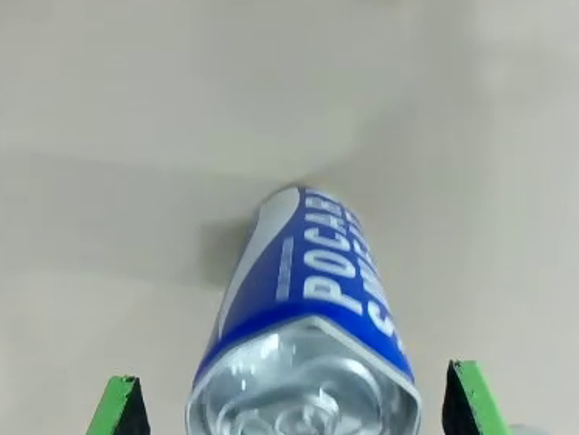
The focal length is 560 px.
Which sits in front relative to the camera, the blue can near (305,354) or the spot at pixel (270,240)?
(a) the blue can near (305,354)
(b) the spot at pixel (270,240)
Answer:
a
